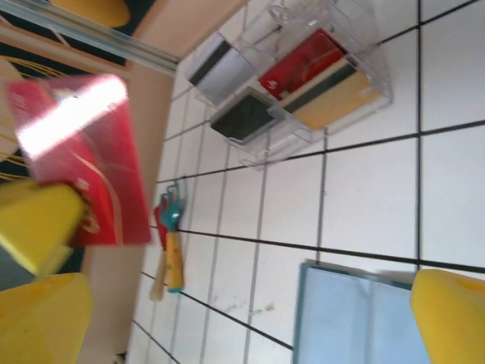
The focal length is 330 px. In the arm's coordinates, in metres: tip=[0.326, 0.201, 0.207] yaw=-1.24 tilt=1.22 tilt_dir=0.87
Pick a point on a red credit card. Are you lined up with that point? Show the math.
Red credit card: pixel (320, 50)
Spot straight below the gripper: right of the picture
Offset right in the picture ≈ -0.051 m
Offset up in the picture ≈ 0.210 m
Picture right, in the arm's axes = (cos(yaw), sin(yaw)) = (cos(-1.24), sin(-1.24)) = (0.325, -0.946)
Picture up, in the arm's axes = (-sin(yaw), cos(yaw)) = (0.946, 0.325)
Move = offset right × picture right + offset up × picture up = -0.051 × (0.325, -0.946) + 0.210 × (0.946, 0.325) = (0.182, 0.116) m
Goal = tip + move = (0.326, 0.201) + (0.182, 0.116) = (0.508, 0.317) m
Length of the move = √(0.182² + 0.116²) = 0.216 m
Lined up (within 0.02 m)? 0.216 ≥ 0.02, so no
